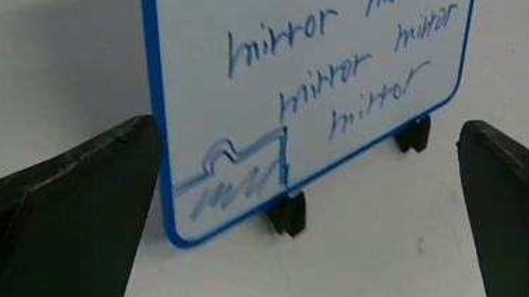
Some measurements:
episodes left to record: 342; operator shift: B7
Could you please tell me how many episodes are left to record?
342 episodes

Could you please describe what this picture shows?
A small blue-edged whiteboard with handwriting and a drawing on it stands on black feet between two dark gripper fingers.

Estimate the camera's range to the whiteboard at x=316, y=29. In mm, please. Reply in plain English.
It's 335 millimetres away.

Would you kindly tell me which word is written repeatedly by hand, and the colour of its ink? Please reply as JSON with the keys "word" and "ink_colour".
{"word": "mirror", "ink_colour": "blue"}

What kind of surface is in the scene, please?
A plain, pale surface

